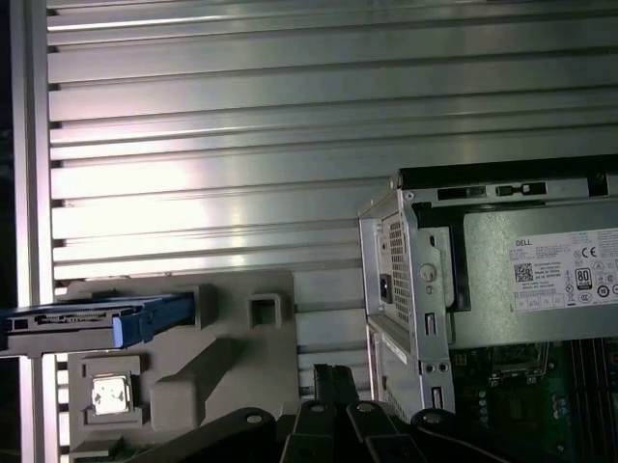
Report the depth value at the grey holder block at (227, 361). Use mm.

347 mm

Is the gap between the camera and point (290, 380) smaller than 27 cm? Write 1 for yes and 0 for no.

0

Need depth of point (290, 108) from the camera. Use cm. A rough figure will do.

38 cm

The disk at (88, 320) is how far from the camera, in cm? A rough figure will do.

22 cm

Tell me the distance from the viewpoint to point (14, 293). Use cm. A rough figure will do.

38 cm

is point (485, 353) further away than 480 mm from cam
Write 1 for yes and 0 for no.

0

